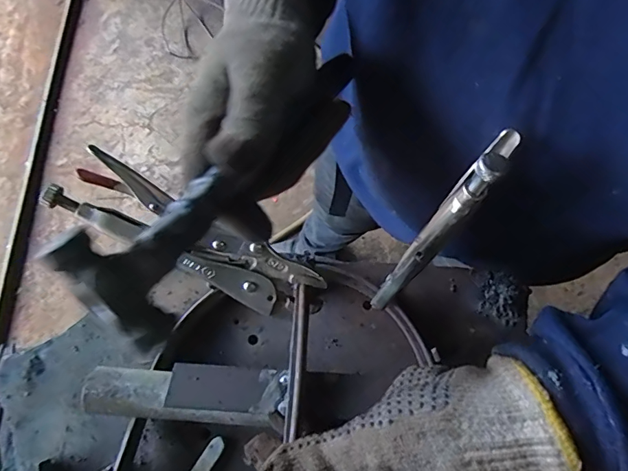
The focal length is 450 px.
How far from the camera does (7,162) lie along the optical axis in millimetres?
1360

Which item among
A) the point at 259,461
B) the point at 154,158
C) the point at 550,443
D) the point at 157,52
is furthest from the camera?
the point at 157,52

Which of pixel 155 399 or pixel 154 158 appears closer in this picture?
pixel 155 399

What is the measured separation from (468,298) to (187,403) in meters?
0.236

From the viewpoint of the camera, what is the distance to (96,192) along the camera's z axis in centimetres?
129.3

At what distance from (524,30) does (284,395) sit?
226 mm

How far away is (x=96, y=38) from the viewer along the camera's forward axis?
145.5cm

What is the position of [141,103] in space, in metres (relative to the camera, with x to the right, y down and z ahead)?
(-0.530, -0.407, 1.389)

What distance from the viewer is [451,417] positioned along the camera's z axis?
0.207 metres

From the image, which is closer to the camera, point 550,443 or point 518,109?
point 550,443

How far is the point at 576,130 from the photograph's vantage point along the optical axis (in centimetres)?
22.4

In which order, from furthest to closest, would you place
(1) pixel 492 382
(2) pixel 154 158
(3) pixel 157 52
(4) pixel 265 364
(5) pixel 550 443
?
(3) pixel 157 52 > (2) pixel 154 158 > (4) pixel 265 364 > (1) pixel 492 382 > (5) pixel 550 443

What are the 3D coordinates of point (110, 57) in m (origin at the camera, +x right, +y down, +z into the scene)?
(-0.648, -0.569, 1.441)

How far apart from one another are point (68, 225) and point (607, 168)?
1359 millimetres

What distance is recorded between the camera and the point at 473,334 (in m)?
0.372

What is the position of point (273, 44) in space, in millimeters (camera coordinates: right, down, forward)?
(-21, -98, 231)

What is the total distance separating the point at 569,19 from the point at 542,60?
0.022 meters

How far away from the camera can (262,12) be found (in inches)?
9.84

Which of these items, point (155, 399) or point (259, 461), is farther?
point (155, 399)

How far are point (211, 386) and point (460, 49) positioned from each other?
231mm

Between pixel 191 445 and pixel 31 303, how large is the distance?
111.3 cm

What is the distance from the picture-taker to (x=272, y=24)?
9.47 inches

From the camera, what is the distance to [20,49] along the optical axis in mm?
1469
